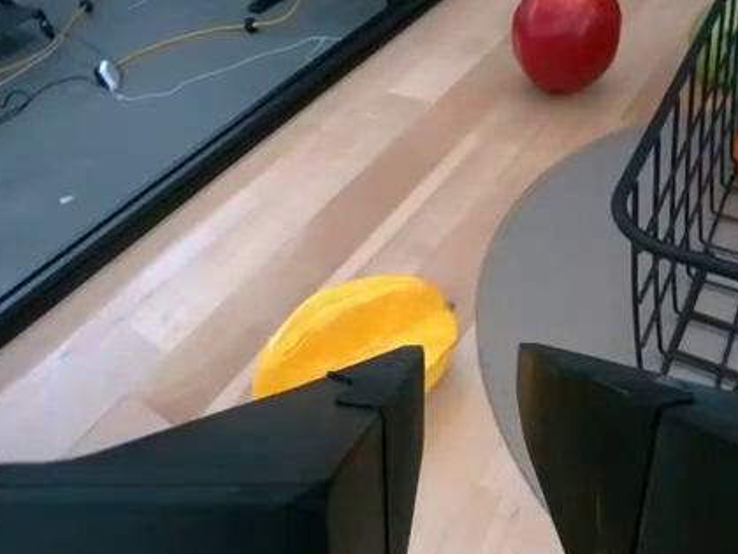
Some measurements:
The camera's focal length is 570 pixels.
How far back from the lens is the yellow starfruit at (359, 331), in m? 0.3 m from the camera.
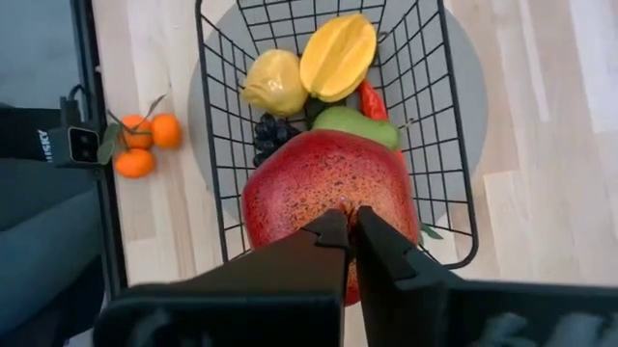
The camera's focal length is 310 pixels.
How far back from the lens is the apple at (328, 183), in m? 0.1 m from the camera.
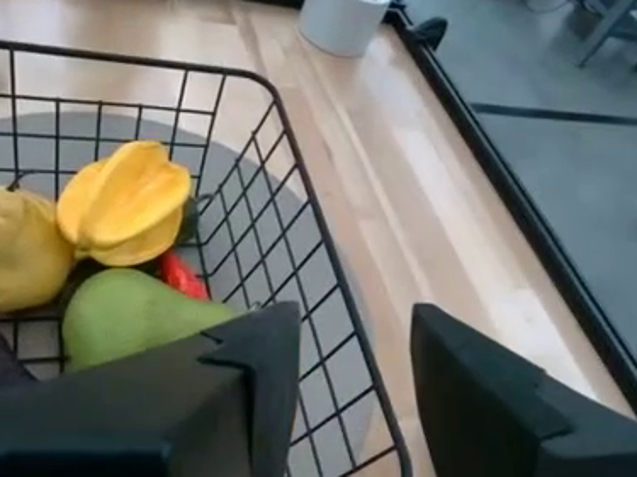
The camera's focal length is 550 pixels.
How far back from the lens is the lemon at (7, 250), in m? 0.3 m from the camera.
